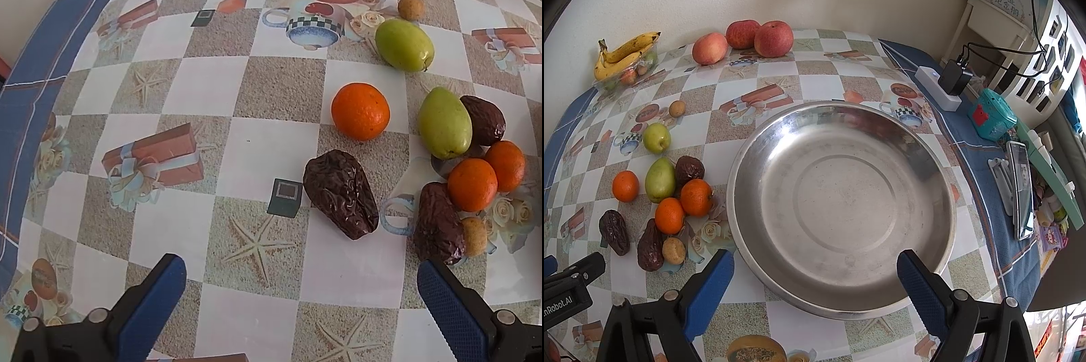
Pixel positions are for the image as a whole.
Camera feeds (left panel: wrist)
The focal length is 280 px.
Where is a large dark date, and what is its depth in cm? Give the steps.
Pixel: (339, 193)
Opposite edges: (322, 154), (360, 237)
Apparent span = √((360 − 322)² + (237 − 154)²) = 91 px
Actual span ≈ 5.3 cm
Distance = focal length × actual span / apparent span = 280 × 5.3 / 91 = 16.3 cm
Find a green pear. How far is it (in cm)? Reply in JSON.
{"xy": [444, 122], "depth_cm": 15.6}
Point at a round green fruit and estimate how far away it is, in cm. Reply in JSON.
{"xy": [403, 42], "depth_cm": 17.6}
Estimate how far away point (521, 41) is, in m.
0.20
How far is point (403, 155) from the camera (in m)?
0.18
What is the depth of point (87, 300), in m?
0.17
